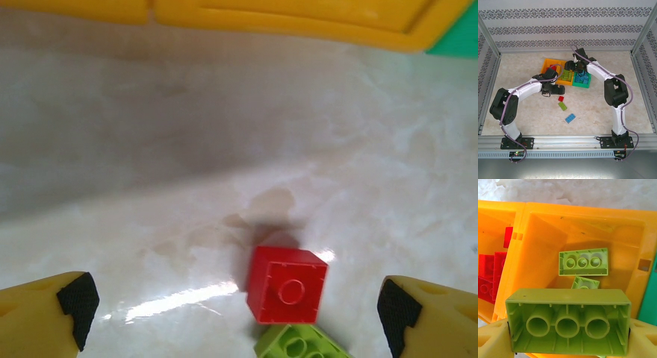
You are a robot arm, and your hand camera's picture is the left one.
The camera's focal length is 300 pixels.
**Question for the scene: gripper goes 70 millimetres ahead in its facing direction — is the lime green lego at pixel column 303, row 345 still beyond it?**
No

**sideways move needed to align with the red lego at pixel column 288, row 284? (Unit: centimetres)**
Right by 2.5 centimetres

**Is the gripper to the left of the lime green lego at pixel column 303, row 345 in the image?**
Yes

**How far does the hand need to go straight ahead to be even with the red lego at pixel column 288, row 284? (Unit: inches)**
1.4 inches

